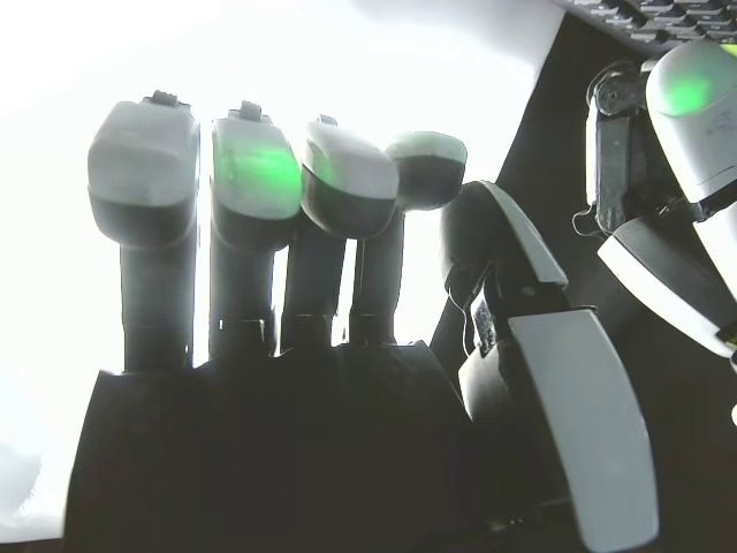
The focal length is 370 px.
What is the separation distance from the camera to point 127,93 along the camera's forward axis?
274 millimetres

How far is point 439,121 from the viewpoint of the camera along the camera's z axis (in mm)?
382

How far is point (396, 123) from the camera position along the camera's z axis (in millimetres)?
367

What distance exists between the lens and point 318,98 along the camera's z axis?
0.328 metres

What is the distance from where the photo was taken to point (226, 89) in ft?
0.975

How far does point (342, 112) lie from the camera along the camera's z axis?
0.342 m

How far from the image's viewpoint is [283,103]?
32.0 centimetres
